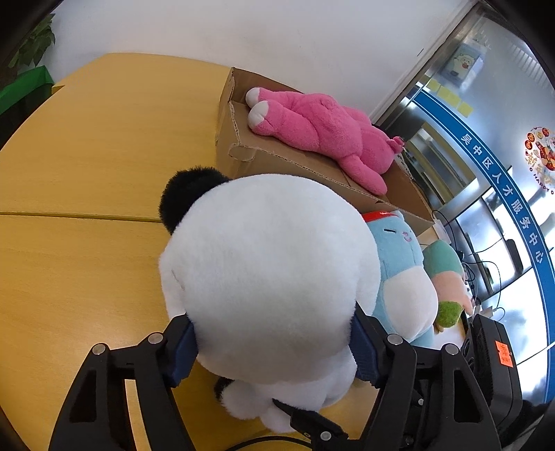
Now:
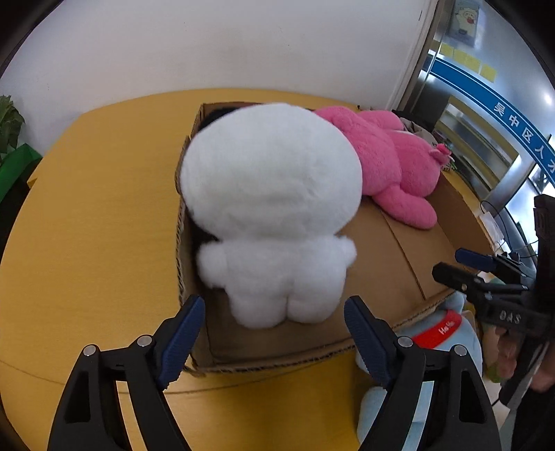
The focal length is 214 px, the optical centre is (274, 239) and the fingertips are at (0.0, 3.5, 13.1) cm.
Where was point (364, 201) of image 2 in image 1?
[331, 163]
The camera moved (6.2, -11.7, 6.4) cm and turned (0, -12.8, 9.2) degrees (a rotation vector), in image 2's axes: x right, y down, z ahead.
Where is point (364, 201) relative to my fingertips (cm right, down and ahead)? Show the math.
Same point in image 1: (331, 163)
Lens distortion: too large to triangulate
Depth by eye ~ 31.9 cm
Right of the camera ~ 14.4 cm
Down from the camera ~ -6.2 cm
From the fingertips = (right, down, depth) - fingertips = (14.4, -6.2, 31.9) - (0.0, 3.5, 13.1) = (14.4, -9.7, 18.8) cm
Would closing now pinch that exact spot? no
